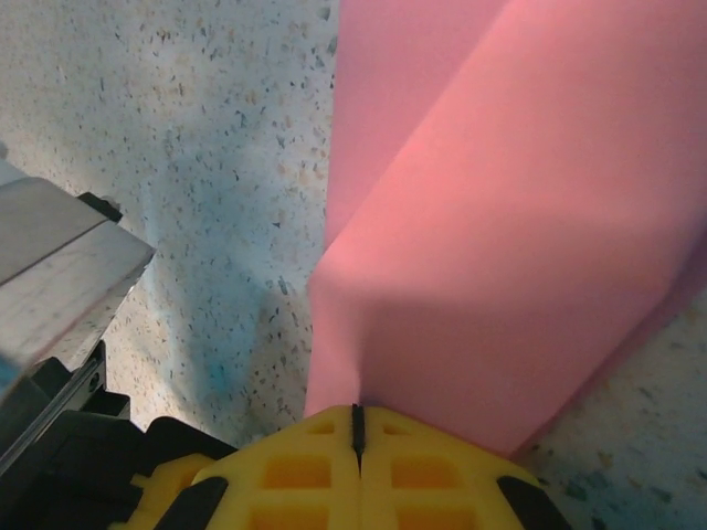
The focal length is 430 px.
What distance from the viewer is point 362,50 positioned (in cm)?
8.2

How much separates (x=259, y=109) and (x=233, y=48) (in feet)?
0.063

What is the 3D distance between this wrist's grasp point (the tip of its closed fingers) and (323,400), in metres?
0.016

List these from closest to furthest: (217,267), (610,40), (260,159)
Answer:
(610,40)
(260,159)
(217,267)

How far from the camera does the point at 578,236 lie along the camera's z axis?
0.060 metres

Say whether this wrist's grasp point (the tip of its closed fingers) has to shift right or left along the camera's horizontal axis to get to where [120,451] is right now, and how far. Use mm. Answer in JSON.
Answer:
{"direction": "left", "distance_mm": 57}

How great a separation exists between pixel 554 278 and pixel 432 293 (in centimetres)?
2.0

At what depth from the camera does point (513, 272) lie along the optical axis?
0.219ft

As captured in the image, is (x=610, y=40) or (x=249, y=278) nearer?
(x=610, y=40)

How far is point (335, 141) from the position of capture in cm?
9.1

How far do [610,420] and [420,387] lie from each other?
0.032 metres

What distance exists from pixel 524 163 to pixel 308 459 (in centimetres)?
5.8

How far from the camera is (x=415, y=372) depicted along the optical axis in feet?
0.269

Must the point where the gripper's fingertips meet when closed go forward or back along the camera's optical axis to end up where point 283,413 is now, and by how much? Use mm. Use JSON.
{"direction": "forward", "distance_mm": 32}

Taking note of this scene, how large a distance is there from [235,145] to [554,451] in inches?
4.06

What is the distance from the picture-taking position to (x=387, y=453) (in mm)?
70

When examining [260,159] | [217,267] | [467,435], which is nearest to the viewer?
[467,435]

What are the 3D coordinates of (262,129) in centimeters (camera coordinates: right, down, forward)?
(-2.3, -3.5, 10.9)

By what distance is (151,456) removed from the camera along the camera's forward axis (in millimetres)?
106

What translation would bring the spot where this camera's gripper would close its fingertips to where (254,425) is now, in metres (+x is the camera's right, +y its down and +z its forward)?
(-0.034, 0.015, 0.045)

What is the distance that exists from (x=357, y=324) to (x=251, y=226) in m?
0.047

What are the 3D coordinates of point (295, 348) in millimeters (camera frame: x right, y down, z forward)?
(-16, 21, 115)

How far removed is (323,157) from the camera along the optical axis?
0.313 feet

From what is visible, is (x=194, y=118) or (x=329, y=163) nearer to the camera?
(x=329, y=163)

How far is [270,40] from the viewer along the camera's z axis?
101 mm

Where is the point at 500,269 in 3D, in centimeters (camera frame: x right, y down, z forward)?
(2.3, 0.0, 6.8)

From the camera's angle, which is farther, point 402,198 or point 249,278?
point 249,278
